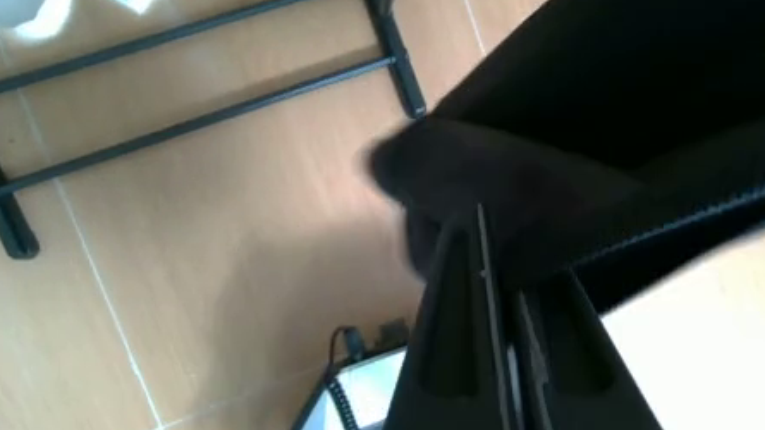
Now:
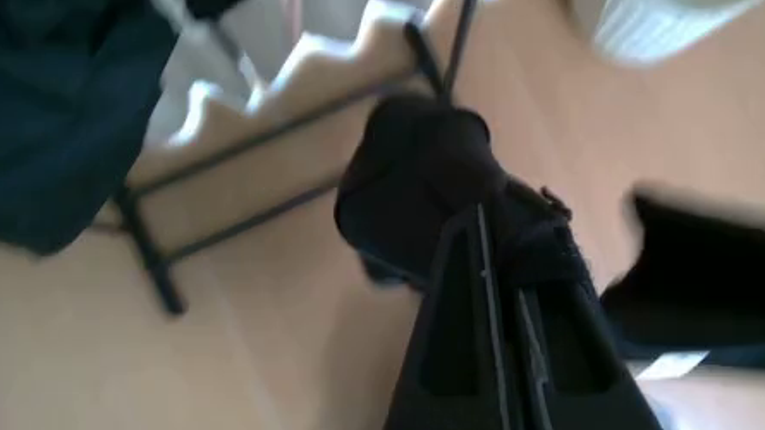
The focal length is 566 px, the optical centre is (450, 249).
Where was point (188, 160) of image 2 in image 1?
[48, 61]
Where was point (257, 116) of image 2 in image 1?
[145, 13]
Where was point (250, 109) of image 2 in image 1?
[135, 3]
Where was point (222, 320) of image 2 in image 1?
[86, 265]
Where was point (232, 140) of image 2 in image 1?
[111, 40]
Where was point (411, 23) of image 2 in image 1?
out of view
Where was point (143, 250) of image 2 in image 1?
out of view
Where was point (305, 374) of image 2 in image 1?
[190, 335]
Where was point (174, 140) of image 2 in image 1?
[27, 30]
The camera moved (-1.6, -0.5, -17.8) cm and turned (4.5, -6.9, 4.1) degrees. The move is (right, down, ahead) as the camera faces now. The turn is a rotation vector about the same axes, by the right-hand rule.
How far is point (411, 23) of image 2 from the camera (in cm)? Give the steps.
Match in image 1: out of view, so can't triangulate
Depth by eye ~ 132.0 cm
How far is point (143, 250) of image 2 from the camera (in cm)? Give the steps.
Match in image 1: out of view, so can't triangulate
Depth by eye ~ 122.6 cm
